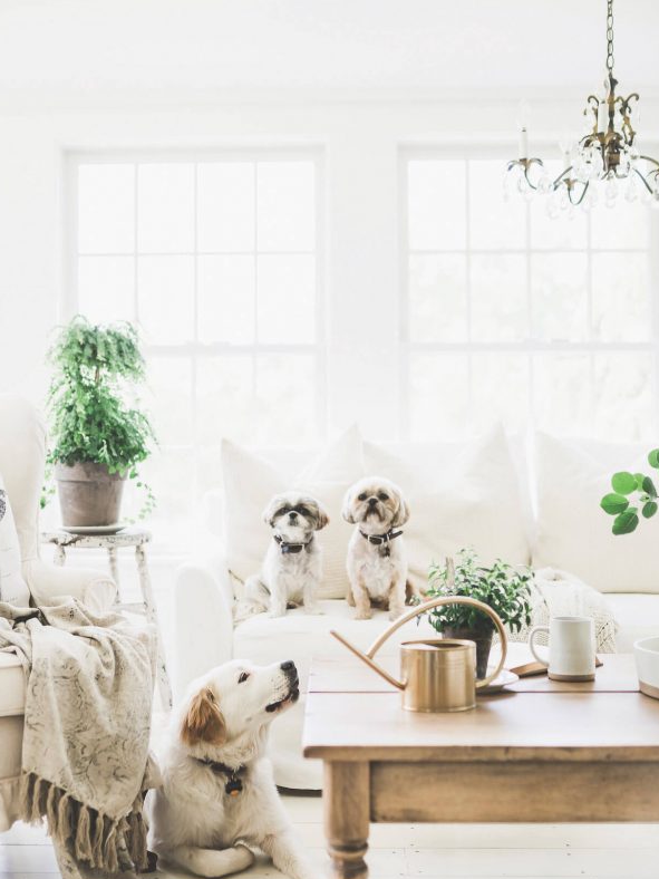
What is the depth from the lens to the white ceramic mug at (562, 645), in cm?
189.3
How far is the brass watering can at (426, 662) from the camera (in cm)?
165.5
